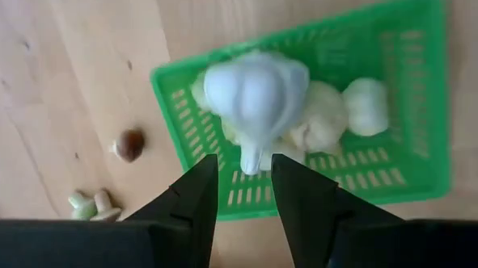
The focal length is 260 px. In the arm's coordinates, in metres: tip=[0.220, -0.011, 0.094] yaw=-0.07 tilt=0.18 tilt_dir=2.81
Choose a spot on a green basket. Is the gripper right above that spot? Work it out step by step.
Green basket: pixel (379, 42)
Spot straight below the gripper: (251, 139)
Error right in the image ~ 0.078 m
Error up in the image ~ 0.052 m
Image right, in the arm's axes = (cos(yaw), sin(yaw)) = (cos(-0.07), sin(-0.07)) = (0.998, -0.070)
Image up, in the arm's axes = (-sin(yaw), cos(yaw)) = (0.070, 0.998)
Move = error right * image right + error up * image up = 0.078 * (0.998, -0.070) + 0.052 * (0.070, 0.998) = (0.081, 0.046) m
Target = tip + move = (0.220, -0.011) + (0.081, 0.046) = (0.301, 0.035) m
Length of the move = sqrt(0.081**2 + 0.046**2) = 0.093 m
Lined up (within 0.02 m)? 0.093 >= 0.02, so no
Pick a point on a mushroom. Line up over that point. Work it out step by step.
Mushroom: pixel (108, 212)
Spot straight below the gripper: (251, 139)
Error right in the image ~ -0.147 m
Error up in the image ~ -0.113 m
Image right, in the arm's axes = (cos(yaw), sin(yaw)) = (cos(-0.07), sin(-0.07)) = (0.998, -0.070)
Image up, in the arm's axes = (-sin(yaw), cos(yaw)) = (0.070, 0.998)
Move = error right * image right + error up * image up = -0.147 * (0.998, -0.070) + (-0.113) * (0.070, 0.998) = (-0.155, -0.102) m
Target = tip + move = (0.220, -0.011) + (-0.155, -0.102) = (0.065, -0.113) m
Length of the move = sqrt((-0.155)**2 + (-0.102)**2) = 0.186 m
Lined up before moving (within 0.02 m)? 0.186 >= 0.02, so no
